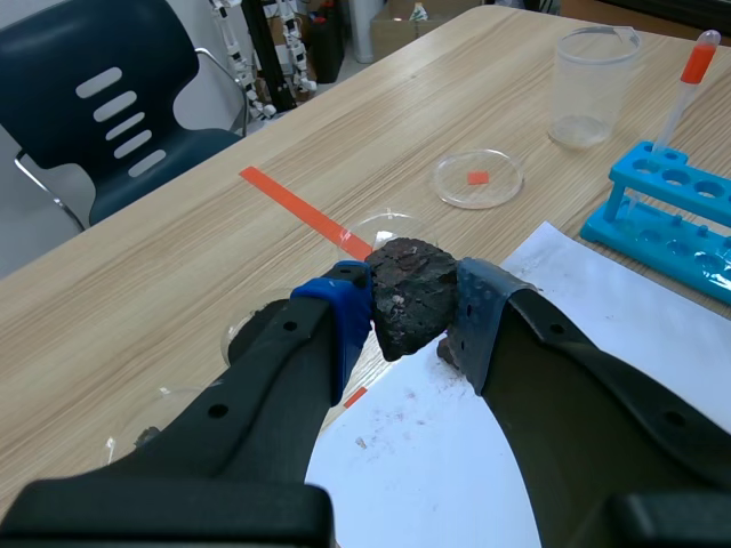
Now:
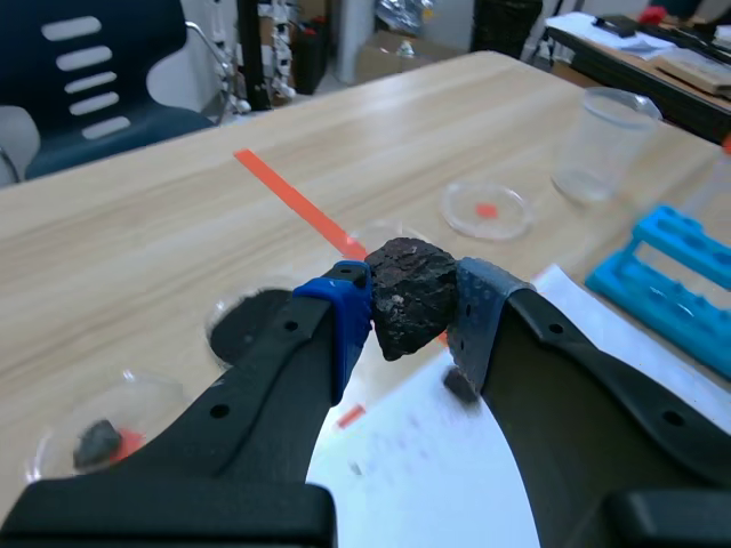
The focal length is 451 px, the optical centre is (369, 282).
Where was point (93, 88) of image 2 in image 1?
[128, 130]
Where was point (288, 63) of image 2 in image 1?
[304, 57]
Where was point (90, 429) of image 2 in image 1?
[141, 436]
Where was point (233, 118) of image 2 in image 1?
[261, 124]
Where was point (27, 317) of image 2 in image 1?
[88, 352]
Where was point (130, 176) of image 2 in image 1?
[154, 213]
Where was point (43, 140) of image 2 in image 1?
[97, 188]
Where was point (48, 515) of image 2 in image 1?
on the gripper
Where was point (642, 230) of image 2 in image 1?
[617, 173]
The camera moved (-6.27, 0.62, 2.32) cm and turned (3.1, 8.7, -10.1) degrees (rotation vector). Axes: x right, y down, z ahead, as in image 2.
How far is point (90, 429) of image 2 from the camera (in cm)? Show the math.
Same point in image 1: (141, 436)
Lens distortion: small
Corrected for the turn = (141, 436) rotated by (-3.1, -8.7, 10.1) degrees = (12, 427)
Parallax in x = 12 - 90 = -78 px
Pixels from centre = 12 - 369 = -357 px
Depth = (focal length * move right - pixels from centre * move ahead) / parallax = (451 * (-6.27) - (-357) * 2.32) / (-78) = (-2827.77 - (-828.24)) / (-78) = -1999.53 / (-78) = 25.6 cm
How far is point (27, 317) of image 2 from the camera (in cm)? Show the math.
Same point in image 1: (88, 352)
Lens distortion: small
Corrected for the turn = (88, 352) rotated by (-3.1, -8.7, 10.1) degrees = (-32, 323)
Parallax in x = -32 - 27 = -59 px
Pixels from centre = -32 - 369 = -401 px
Depth = (focal length * move right - pixels from centre * move ahead) / parallax = (451 * (-6.27) - (-401) * 2.32) / (-59) = (-2827.77 - (-930.32)) / (-59) = -1897.45 / (-59) = 32.2 cm
